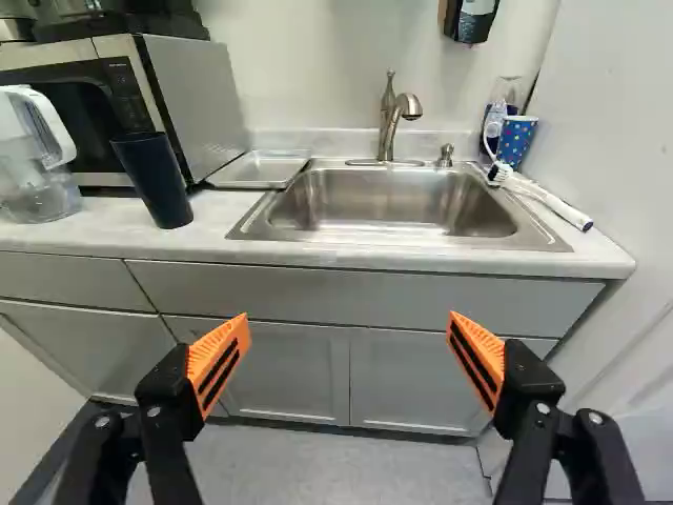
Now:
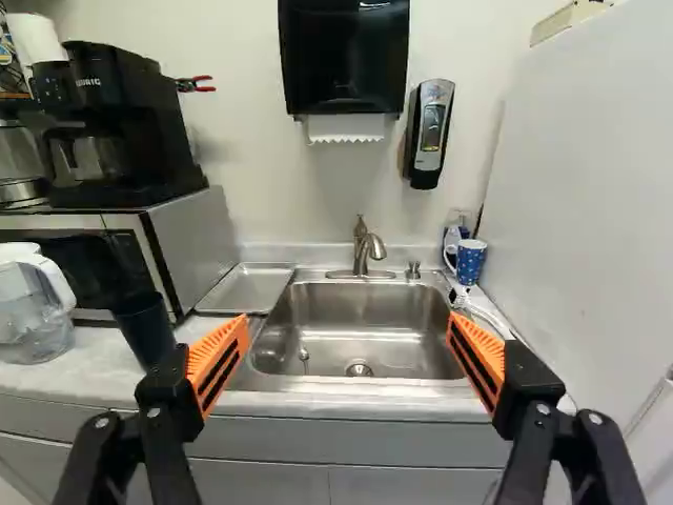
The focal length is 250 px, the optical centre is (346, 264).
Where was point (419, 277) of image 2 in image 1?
[451, 165]
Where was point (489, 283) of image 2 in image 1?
[534, 167]
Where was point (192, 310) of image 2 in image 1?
[204, 182]
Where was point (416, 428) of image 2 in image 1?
[447, 284]
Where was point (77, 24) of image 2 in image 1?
out of view
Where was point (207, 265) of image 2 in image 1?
[216, 138]
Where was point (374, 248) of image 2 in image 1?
[408, 106]
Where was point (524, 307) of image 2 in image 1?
[580, 174]
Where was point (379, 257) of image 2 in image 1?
[413, 113]
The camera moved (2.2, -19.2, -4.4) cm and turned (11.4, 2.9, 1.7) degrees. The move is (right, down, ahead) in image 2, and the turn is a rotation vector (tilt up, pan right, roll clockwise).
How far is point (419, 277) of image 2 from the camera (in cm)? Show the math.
Match in image 1: (451, 165)
Lens distortion: small
Without the rotation = (451, 165) rotated by (-11.4, -2.9, -1.7) degrees = (429, 218)
Disparity in y = 218 - 277 = -59 px
Pixels from centre = 218 - 264 = -46 px
Depth = (focal length * move down - pixels from centre * move ahead) / disparity = (250 * (-19.2) - (-46) * (-4.4)) / (-59) = (-4800 - 202.4) / (-59) = -5002.4 / (-59) = 84.8 cm
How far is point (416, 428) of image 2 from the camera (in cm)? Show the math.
Match in image 1: (447, 284)
Lens distortion: small
Without the rotation = (447, 284) rotated by (-11.4, -2.9, -1.7) degrees = (437, 332)
Disparity in y = 332 - 428 = -96 px
Pixels from centre = 332 - 264 = 68 px
Depth = (focal length * move down - pixels from centre * move ahead) / disparity = (250 * (-19.2) - 68 * (-4.4)) / (-96) = (-4800 - (-299.2)) / (-96) = -4500.8 / (-96) = 46.9 cm
